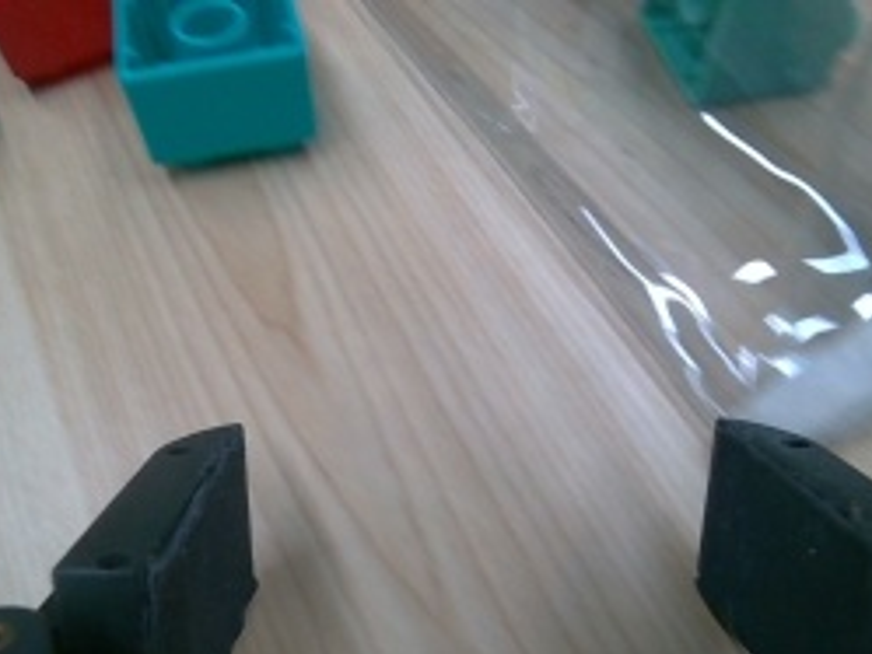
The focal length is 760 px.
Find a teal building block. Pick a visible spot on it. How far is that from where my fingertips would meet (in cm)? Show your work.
Where the fingertips would meet: at (472, 478), depth: about 11.2 cm
Teal building block: at (208, 54), depth: about 13.3 cm
Forward = object depth - fingertip depth = 13.3 - 11.2 = 2.1 cm
Right of the fingertips: about -4.4 cm
Down from the fingertips: about -7.3 cm
Total distance = sqrt(forward^2 + right^2 + down^2) = sqrt(2.1^2 + (-4.4)^2 + (-7.3)^2) = 8.8 cm
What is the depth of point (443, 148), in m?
0.148
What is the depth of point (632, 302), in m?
0.128
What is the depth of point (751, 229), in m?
0.136
